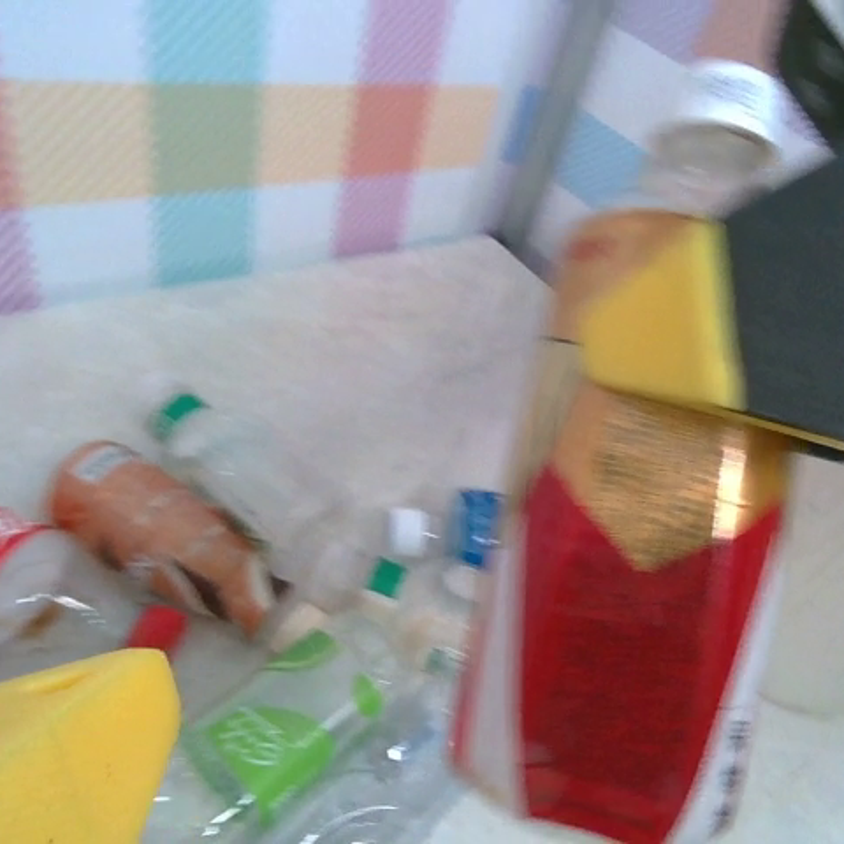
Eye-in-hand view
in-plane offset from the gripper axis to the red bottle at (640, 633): 1.0 in right; 1.0 in down
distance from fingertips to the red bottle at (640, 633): 2.1 in
